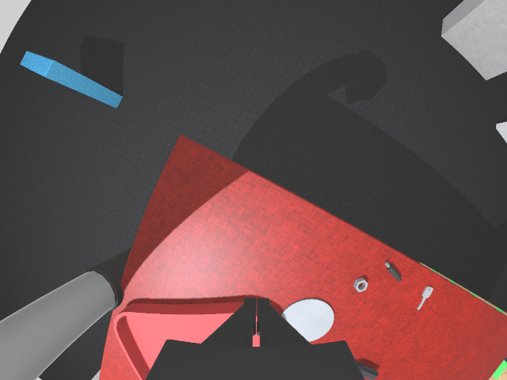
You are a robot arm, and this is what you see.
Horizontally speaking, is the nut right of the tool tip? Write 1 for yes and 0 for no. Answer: 1
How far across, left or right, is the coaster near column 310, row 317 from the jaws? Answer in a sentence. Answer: The arm's lateral step to align the jaws with the coaster is 8.4 centimetres right.
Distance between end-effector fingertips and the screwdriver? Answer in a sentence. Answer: From the fingertips, the distance to the screwdriver comes to 36.5 centimetres.
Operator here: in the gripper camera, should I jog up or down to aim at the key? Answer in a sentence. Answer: Going by the hand-eye camera, the hand must shift toward the key down.
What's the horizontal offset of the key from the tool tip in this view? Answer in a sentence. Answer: The left-right offset of the key with respect to the end effector is 30.9 centimetres right.
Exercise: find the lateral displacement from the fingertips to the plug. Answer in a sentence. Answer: The left/right gap between the gripper fingers and the plug measures 21.5 centimetres right.
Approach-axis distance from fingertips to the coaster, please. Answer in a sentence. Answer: The axial distance from the jaws to the coaster is 14.8 centimetres.
